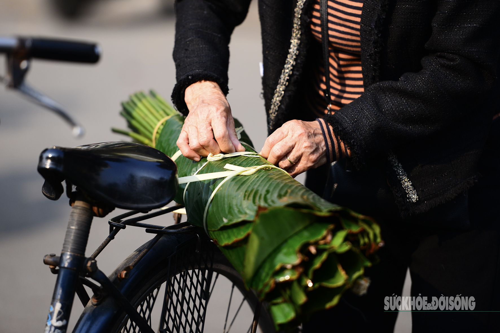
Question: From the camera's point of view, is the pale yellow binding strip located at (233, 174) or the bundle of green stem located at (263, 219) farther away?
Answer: the pale yellow binding strip

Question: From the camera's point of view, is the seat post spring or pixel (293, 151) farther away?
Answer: pixel (293, 151)

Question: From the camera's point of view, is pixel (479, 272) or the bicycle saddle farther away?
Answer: pixel (479, 272)

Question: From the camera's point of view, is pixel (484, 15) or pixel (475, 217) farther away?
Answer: pixel (475, 217)

